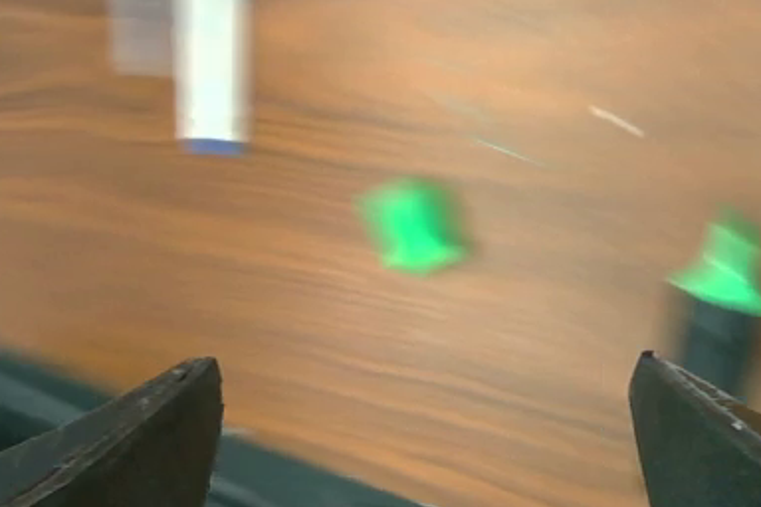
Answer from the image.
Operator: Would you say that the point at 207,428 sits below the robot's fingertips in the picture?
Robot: yes
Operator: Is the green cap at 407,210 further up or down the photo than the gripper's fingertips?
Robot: up
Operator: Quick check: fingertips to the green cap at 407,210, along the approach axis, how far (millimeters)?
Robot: 126 mm
